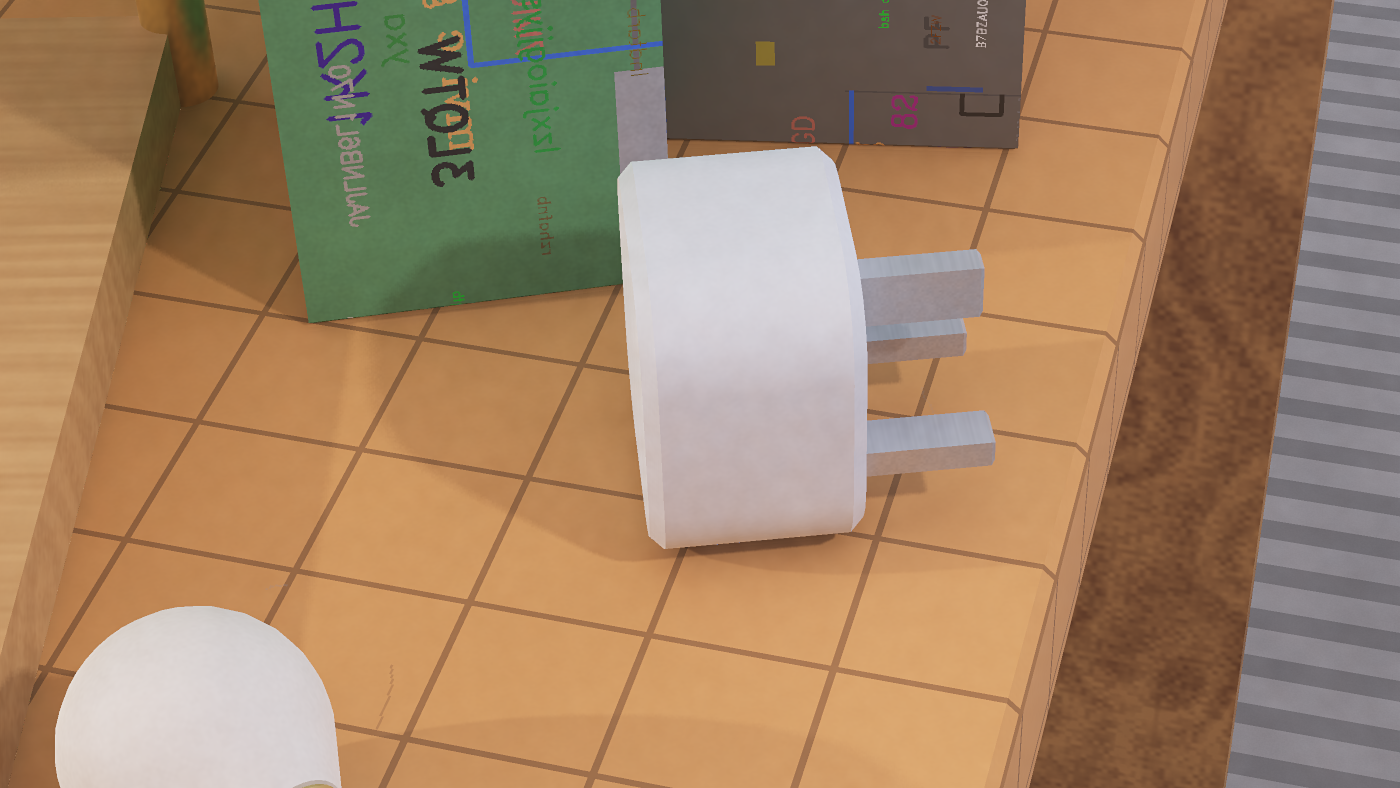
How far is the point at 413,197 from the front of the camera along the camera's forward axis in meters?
0.401

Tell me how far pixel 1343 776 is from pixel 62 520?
1.141m

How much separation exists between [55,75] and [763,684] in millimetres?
158

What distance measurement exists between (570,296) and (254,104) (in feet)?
0.236

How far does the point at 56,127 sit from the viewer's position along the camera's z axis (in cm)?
42.8

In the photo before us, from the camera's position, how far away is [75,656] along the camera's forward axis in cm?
36.5

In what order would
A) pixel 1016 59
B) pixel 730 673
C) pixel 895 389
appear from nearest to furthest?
pixel 730 673
pixel 895 389
pixel 1016 59

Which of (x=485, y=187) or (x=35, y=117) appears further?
(x=35, y=117)

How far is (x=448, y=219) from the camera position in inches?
15.93

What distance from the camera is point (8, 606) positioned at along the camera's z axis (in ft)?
1.156

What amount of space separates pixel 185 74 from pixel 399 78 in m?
0.075

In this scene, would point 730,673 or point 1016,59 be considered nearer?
point 730,673

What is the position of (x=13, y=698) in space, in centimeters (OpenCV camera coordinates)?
(-8.4, 3.7, 35.2)

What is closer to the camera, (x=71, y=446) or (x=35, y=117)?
(x=71, y=446)

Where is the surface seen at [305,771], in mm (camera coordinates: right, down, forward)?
(-44, 42, 319)

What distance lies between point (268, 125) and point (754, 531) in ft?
0.418

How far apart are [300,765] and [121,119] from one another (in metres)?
0.143

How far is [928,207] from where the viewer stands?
43.0cm

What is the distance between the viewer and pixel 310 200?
1.308 ft

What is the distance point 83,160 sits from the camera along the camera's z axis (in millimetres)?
421

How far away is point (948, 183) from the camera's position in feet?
1.425

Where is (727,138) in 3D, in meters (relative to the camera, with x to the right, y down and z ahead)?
(0.004, -0.039, 0.443)

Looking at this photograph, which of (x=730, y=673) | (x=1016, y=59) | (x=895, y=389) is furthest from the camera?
(x=1016, y=59)
